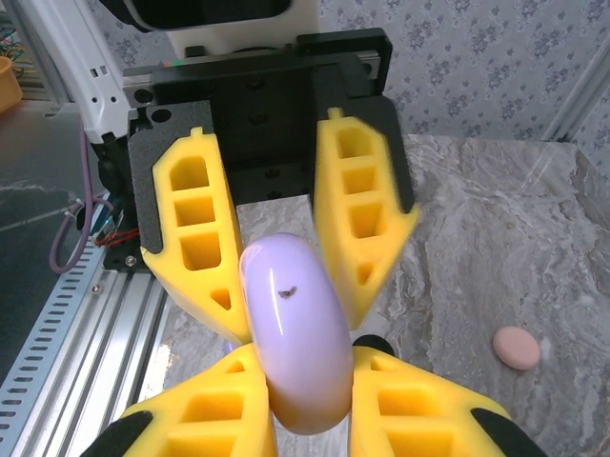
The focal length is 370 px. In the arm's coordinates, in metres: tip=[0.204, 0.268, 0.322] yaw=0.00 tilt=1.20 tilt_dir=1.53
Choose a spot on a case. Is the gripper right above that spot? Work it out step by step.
Case: pixel (292, 325)
Going straight down, the gripper lands at: (310, 369)
Offset right in the picture ≈ -0.006 m
Offset up in the picture ≈ -0.002 m
Picture right, in the arm's axes = (cos(yaw), sin(yaw)) = (cos(0.00), sin(0.00)) = (1.000, 0.000)
Picture up, in the arm's axes = (-sin(yaw), cos(yaw)) = (0.000, 1.000)
Move = offset right * picture right + offset up * picture up = -0.006 * (1.000, 0.000) + (-0.002) * (0.000, 1.000) = (-0.006, -0.002) m
New position = tip + move = (0.204, 0.268) + (-0.006, -0.002) = (0.198, 0.266) m
Length of the move = sqrt((-0.006)^2 + (-0.002)^2) = 0.006 m
Lined up (within 0.02 m)? 0.006 < 0.02, so yes
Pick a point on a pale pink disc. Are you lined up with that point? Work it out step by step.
Pale pink disc: pixel (518, 348)
Going straight down, the gripper lands at: (310, 369)
Offset right in the picture ≈ 0.266 m
Offset up in the picture ≈ 0.145 m
Picture right, in the arm's axes = (cos(yaw), sin(yaw)) = (cos(0.00), sin(0.00)) = (1.000, 0.000)
Picture up, in the arm's axes = (-sin(yaw), cos(yaw)) = (0.000, 1.000)
Move = offset right * picture right + offset up * picture up = 0.266 * (1.000, 0.000) + 0.145 * (0.000, 1.000) = (0.266, 0.145) m
New position = tip + move = (0.204, 0.268) + (0.266, 0.145) = (0.470, 0.413) m
Length of the move = sqrt(0.266^2 + 0.145^2) = 0.303 m
Lined up (within 0.02 m)? 0.303 >= 0.02, so no
